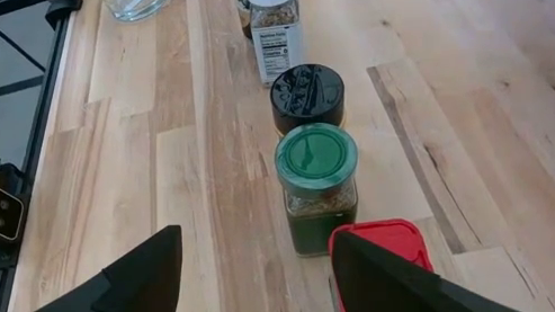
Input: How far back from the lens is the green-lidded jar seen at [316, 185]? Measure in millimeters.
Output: 192 millimeters
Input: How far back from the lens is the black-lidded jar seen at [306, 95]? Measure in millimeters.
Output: 219 millimeters
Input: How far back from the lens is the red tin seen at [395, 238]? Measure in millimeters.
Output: 192 millimeters
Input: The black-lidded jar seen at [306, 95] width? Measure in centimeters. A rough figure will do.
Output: 4 centimeters
